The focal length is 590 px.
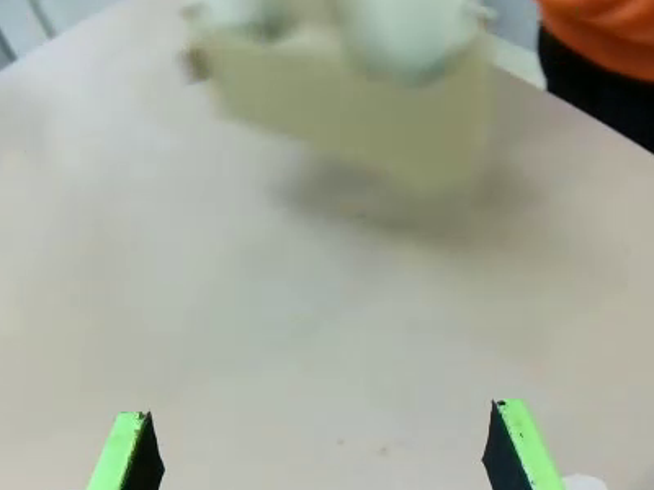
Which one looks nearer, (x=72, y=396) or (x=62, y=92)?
(x=72, y=396)

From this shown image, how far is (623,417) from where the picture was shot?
29.8cm

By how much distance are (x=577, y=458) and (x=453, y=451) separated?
7.0 centimetres

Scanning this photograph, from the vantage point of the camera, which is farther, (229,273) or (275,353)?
(229,273)

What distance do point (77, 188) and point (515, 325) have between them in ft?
1.448

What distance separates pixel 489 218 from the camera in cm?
41.8

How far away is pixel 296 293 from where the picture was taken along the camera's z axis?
0.412m

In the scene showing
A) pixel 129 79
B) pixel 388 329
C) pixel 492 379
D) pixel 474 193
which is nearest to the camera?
pixel 492 379

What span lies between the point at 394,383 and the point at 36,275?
341 millimetres

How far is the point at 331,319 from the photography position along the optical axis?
0.392 m

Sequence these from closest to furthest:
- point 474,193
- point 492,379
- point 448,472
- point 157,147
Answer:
1. point 448,472
2. point 492,379
3. point 474,193
4. point 157,147

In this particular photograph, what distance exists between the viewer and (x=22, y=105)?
2.470 ft

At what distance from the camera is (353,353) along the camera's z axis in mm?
369

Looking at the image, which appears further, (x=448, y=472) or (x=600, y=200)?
(x=600, y=200)

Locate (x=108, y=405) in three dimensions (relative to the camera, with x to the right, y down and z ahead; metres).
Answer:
(-0.151, 0.111, 0.383)

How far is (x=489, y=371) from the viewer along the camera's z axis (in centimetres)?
34.0

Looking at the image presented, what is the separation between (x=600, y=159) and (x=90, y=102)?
583 millimetres

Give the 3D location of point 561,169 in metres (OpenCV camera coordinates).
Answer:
(0.180, -0.059, 0.433)

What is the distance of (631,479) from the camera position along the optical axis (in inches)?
10.77

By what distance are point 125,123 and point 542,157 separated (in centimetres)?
44.0

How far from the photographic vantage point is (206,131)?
22.72 inches

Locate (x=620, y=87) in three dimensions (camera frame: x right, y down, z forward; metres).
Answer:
(0.316, -0.170, 0.573)

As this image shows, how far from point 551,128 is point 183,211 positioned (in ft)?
1.046
